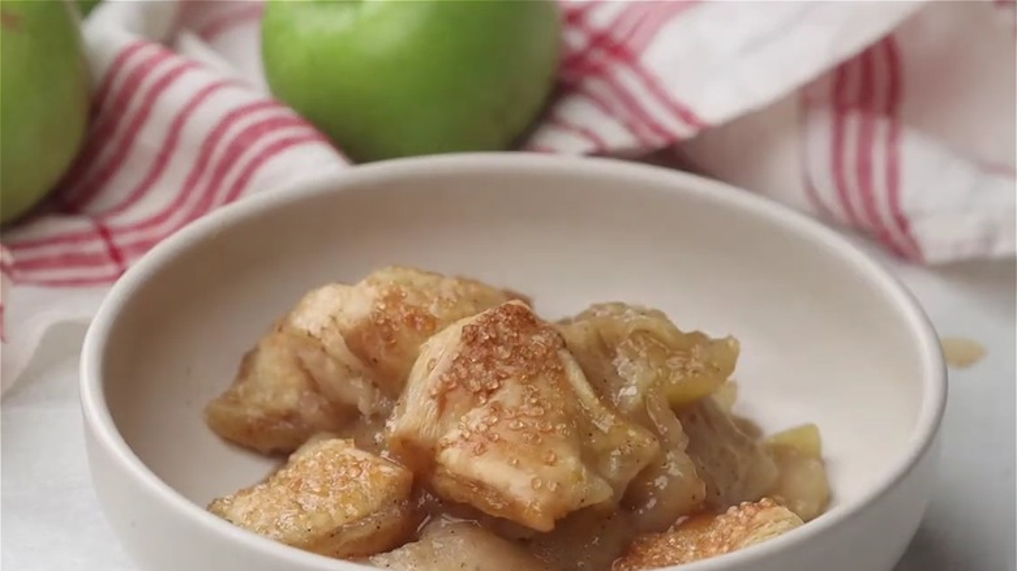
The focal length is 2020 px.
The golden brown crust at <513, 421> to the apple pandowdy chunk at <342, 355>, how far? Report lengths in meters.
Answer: 0.058 meters
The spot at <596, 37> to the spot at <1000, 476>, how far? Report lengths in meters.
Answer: 0.199 meters
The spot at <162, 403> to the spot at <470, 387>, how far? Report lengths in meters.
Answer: 0.078 meters
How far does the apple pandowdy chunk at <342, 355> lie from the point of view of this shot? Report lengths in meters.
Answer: 0.413 meters
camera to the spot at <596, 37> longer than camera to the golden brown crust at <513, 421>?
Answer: yes
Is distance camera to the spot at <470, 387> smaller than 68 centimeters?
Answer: yes
